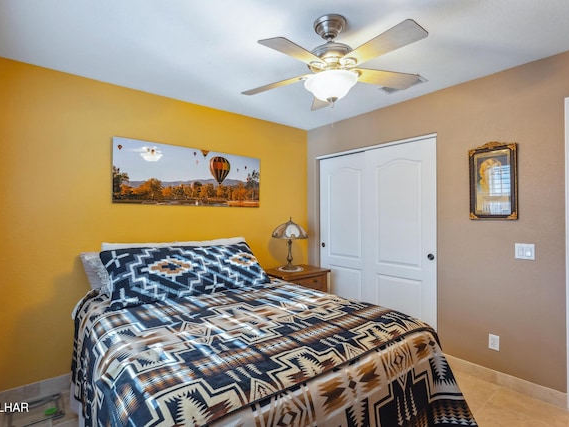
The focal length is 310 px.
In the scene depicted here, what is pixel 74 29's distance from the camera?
1.79m

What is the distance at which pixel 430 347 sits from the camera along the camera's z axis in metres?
1.62

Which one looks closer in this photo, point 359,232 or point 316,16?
point 316,16

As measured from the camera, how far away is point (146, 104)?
8.75ft

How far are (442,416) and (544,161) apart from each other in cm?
181

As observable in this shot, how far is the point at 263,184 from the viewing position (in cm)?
348

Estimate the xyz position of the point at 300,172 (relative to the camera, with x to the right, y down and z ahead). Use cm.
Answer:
(19, -50, 386)

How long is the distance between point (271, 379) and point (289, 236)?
217 centimetres

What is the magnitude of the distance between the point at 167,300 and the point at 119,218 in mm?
963

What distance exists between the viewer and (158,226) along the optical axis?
273cm

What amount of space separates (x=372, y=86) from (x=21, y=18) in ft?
7.75

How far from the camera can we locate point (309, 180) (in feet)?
12.8

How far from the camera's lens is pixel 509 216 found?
234cm

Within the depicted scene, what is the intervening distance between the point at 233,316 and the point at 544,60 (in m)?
2.67

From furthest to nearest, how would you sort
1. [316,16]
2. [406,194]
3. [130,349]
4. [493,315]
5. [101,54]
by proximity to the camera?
[406,194] > [493,315] > [101,54] > [316,16] > [130,349]

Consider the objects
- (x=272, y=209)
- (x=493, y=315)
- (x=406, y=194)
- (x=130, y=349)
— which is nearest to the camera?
(x=130, y=349)

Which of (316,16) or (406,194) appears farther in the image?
(406,194)

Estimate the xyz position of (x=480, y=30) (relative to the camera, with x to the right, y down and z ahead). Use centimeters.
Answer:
(114, -107, 185)

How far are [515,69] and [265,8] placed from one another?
6.27 feet

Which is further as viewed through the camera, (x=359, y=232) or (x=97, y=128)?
(x=359, y=232)

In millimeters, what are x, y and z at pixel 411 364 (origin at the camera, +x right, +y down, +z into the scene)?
(598, 713, 1491)

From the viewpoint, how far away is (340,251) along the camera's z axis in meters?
3.59

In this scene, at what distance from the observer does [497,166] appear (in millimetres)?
2402
